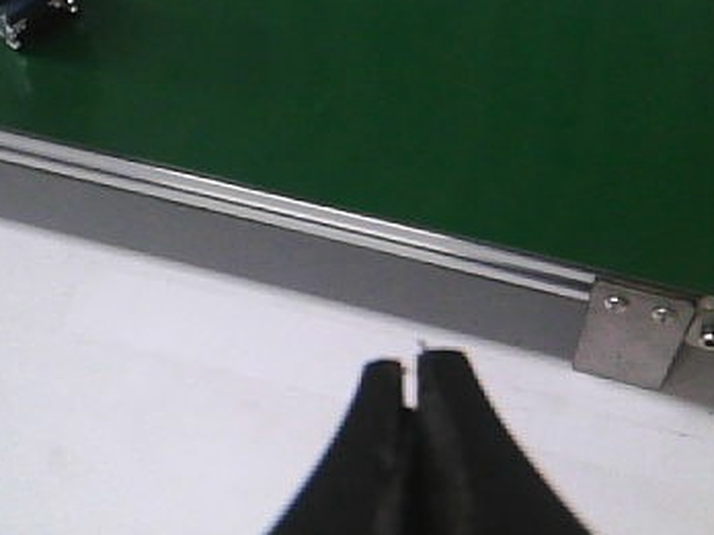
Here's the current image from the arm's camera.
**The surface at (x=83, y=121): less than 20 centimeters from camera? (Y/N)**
N

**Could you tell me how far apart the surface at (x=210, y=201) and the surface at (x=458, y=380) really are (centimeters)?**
26.7

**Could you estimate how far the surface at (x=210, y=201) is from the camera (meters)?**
0.363

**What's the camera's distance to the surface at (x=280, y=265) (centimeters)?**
42.0

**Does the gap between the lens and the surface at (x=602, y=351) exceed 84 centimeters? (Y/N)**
N

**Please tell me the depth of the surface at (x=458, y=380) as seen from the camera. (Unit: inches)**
4.2

